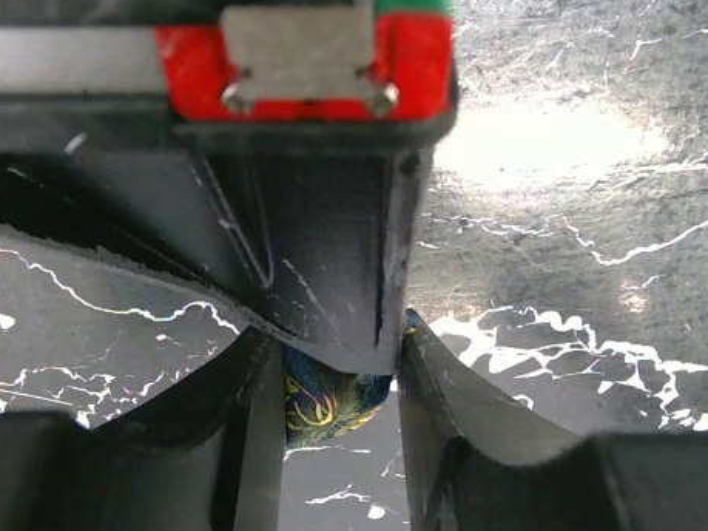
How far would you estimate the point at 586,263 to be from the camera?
0.158 m

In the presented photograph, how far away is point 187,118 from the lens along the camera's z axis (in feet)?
0.140

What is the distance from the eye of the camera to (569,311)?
16.5cm

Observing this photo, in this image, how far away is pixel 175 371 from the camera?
0.167 metres

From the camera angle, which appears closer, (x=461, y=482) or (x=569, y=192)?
(x=461, y=482)

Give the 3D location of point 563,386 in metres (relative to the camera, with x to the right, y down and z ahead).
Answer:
(0.062, 0.036, 0.178)

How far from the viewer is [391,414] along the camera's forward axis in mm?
179

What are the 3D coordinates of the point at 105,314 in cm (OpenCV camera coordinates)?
(-6.5, 1.3, 15.7)

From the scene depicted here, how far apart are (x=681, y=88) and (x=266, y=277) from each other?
0.354ft

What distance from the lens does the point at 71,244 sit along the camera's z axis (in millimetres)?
84

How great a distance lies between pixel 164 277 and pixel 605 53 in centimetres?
10.6

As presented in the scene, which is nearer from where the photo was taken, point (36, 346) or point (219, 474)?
point (219, 474)

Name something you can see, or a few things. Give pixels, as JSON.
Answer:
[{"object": "tie", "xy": [330, 400]}]

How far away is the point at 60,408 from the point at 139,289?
0.048 metres

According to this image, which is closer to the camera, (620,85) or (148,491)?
(148,491)

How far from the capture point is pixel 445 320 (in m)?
0.164

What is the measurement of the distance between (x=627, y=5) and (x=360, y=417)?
10.9 cm

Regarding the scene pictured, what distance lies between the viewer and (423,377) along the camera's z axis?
113 mm
